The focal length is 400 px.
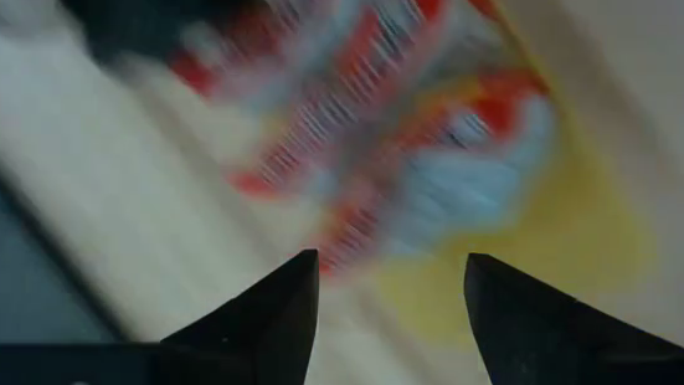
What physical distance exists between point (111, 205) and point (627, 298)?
1.569ft

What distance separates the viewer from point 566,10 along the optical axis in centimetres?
20.3

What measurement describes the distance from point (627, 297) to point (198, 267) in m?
0.36

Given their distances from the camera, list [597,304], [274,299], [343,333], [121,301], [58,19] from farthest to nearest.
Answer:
[121,301], [58,19], [343,333], [597,304], [274,299]

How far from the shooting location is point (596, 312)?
6.8 cm

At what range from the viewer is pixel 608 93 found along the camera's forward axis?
203mm

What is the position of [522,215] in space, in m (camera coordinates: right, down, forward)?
(0.111, 0.014, 0.241)

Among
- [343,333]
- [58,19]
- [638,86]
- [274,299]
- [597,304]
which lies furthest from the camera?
[58,19]

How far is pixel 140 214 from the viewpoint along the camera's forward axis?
16.81 inches

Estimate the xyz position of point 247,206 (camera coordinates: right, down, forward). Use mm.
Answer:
(-81, 12, 350)

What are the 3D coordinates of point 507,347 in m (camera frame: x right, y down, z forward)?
(0.034, 0.032, 0.079)

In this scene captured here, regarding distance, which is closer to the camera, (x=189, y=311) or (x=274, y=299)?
(x=274, y=299)

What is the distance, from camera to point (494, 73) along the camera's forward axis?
0.705ft

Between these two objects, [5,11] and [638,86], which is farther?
[5,11]

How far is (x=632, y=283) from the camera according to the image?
0.728 ft

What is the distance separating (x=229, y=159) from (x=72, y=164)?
0.775 ft

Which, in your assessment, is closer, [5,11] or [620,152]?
[620,152]

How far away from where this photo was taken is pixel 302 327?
0.08 metres

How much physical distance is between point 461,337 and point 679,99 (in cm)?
19.6

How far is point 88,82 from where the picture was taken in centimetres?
40.4

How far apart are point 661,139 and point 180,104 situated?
0.34m

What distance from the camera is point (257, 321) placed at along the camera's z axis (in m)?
0.07

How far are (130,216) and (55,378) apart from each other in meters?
0.45
